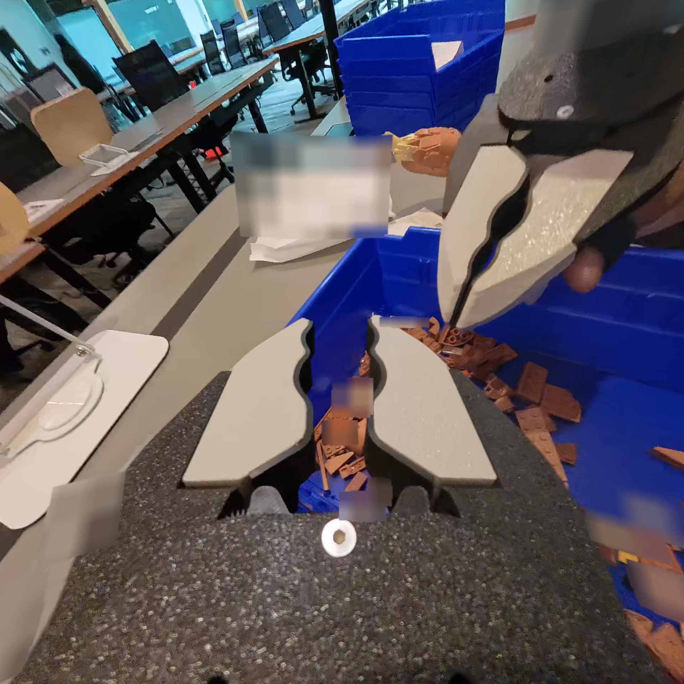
Prompt: Which one is closer to the lens, pixel column 585, row 215 or the blue bin near column 629, row 325, in this image? Use a full sentence.
Response: Between pixel column 585, row 215 and the blue bin near column 629, row 325, the one closer to the camera is pixel column 585, row 215.

Prompt: Estimate depth: pixel column 419, row 440. Measure in cm. Use a full sentence.
Response: From the lens, pixel column 419, row 440 is about 7.1 cm away.

Prompt: Which one is farther, camera-wise: pixel column 114, row 236 or pixel column 92, row 26? Use a full sentence.
Response: Between pixel column 114, row 236 and pixel column 92, row 26, the more distant from the lens is pixel column 92, row 26.

Prompt: What's the distance to pixel column 218, row 53 from the camera position (cm)? Use a full sentence.
Response: The range from the camera to pixel column 218, row 53 is 429.1 cm.

Prompt: From the camera, how far is pixel column 434, row 425 (cm)? Use a full sentence.
Response: Along the camera's viewing axis, pixel column 434, row 425 is 7.5 cm out.

Prompt: How much distance separates the camera from pixel column 625, row 73 (cm)? Use a full sentence.
Response: The z-distance from the camera to pixel column 625, row 73 is 11.8 cm.

Prompt: How distant is the blue bin near column 629, row 325 from pixel column 434, row 425 (cm)? Use a full sentence.
Response: Taking depth into account, pixel column 434, row 425 and the blue bin near column 629, row 325 are 20.9 cm apart.

